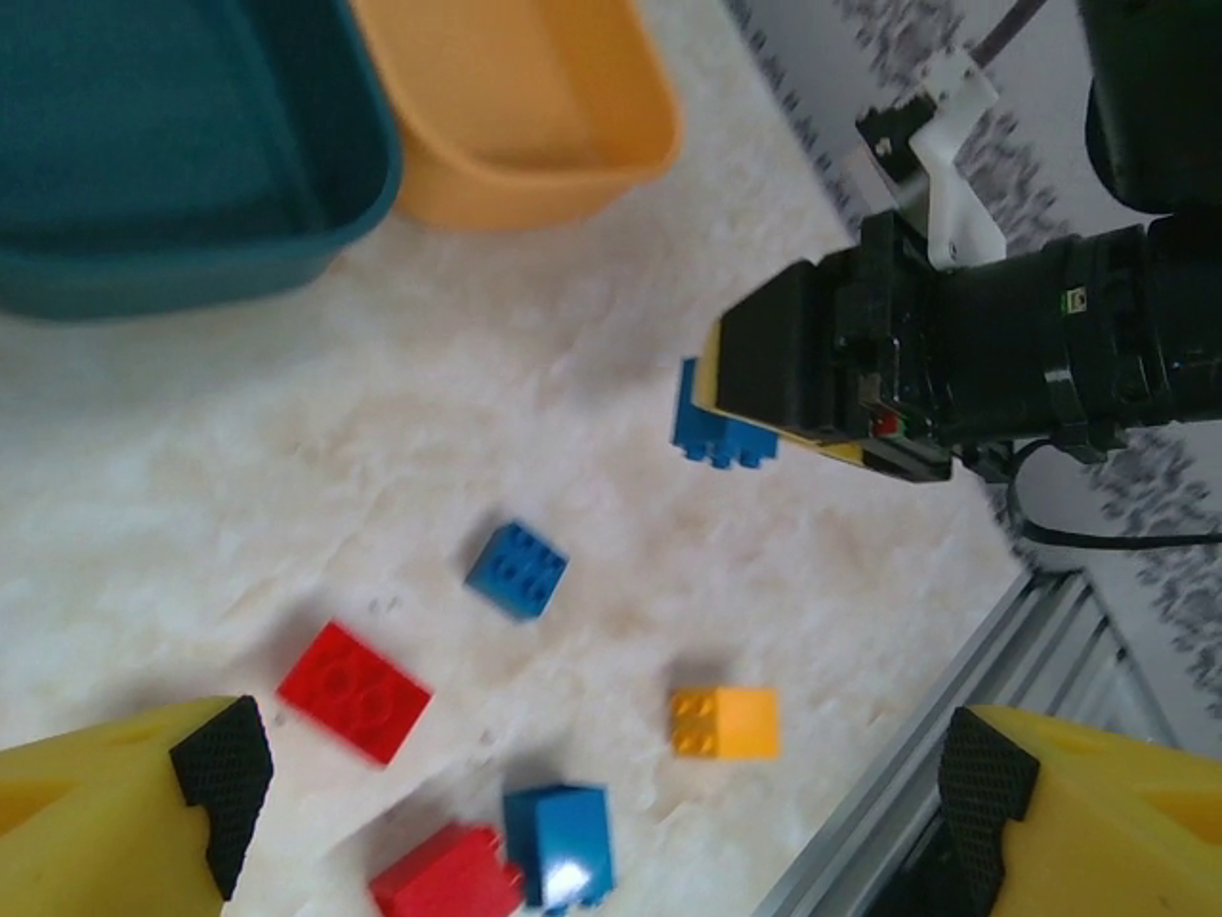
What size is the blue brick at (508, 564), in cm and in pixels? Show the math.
Real size ≈ 3.4 cm
Edge pixels: (485, 548), (551, 594)
Size in the image = √((551 - 485)² + (594 - 548)²) = 80 px
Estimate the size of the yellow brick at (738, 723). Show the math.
Real size ≈ 4.9 cm
Edge pixels: (673, 723), (778, 723)
Size in the image = 778 - 673 = 105 px
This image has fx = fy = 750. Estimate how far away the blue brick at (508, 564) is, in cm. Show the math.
Distance from the camera = focal length × real size / size in the image = 750 × 3.4 / 80 = 31.9 cm
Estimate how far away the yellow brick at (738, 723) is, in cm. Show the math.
Distance from the camera = focal length × real size / size in the image = 750 × 4.9 / 105 = 35.0 cm
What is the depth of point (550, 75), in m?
0.434
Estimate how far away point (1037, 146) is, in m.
0.525
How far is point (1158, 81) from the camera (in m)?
0.166
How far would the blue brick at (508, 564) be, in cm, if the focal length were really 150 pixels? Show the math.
Distance from the camera = focal length × real size / size in the image = 150 × 3.4 / 80 = 6.4 cm
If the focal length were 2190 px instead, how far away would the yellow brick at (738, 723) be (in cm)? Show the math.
Distance from the camera = focal length × real size / size in the image = 2190 × 4.9 / 105 = 102.2 cm
